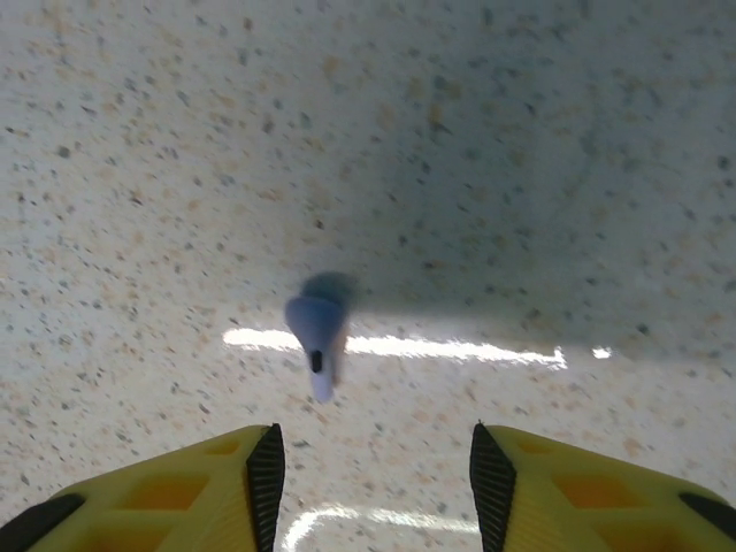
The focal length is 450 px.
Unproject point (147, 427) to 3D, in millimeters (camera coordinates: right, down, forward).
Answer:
(-77, 51, 154)

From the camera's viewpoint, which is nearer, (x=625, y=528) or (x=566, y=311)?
(x=625, y=528)

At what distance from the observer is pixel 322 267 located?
121 mm

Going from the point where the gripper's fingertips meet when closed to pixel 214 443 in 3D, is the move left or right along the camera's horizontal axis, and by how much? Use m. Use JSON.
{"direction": "left", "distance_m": 0.029}

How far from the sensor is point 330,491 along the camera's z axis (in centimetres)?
14.7

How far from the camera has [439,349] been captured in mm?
122

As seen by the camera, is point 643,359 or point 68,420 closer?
point 643,359

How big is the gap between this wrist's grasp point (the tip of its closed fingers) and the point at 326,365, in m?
0.03

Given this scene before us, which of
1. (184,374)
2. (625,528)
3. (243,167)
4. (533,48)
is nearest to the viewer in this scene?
(625,528)

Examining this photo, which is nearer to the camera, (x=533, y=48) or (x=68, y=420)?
(x=533, y=48)

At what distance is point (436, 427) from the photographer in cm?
13.0

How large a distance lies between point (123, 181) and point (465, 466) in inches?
5.03

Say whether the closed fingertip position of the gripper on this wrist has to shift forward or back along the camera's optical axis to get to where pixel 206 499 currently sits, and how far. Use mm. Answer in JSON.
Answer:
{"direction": "back", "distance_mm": 31}

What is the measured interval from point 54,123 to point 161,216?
1.52 inches

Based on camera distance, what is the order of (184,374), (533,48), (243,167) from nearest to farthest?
1. (533,48)
2. (243,167)
3. (184,374)

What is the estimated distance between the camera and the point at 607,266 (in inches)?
4.16

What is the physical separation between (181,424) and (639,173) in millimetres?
152

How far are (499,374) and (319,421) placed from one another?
2.22 inches

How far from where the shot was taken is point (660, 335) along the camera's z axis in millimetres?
108

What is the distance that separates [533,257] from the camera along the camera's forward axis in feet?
0.36

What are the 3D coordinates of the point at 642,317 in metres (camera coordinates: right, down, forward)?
(0.066, 0.009, 0.108)

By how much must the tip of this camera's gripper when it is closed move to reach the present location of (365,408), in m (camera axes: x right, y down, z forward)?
(-0.003, 0.003, 0.040)

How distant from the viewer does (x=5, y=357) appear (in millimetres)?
158

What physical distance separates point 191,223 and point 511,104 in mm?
88

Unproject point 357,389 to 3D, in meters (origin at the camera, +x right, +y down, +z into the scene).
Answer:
(-0.004, 0.032, 0.132)

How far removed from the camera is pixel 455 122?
102 mm

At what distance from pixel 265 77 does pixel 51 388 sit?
5.26 inches
